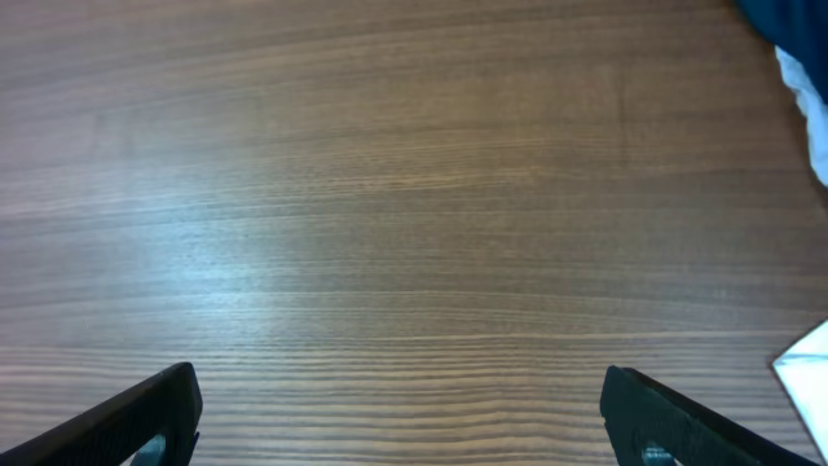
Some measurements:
How much left-right adjustment before the fingers are lined up with the navy garment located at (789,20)? In cm, please. Answer in JSON. Positive means right. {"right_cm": 28.6}
Compute the distance along the gripper's forward axis from the finger tips to the navy garment. In cm, please. Answer in JSON. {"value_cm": 28.5}
Up-down offset from the TCP line to the navy garment, per the wrist camera? In cm, please. Answer in JSON. Use signs: + is up. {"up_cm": 8.6}
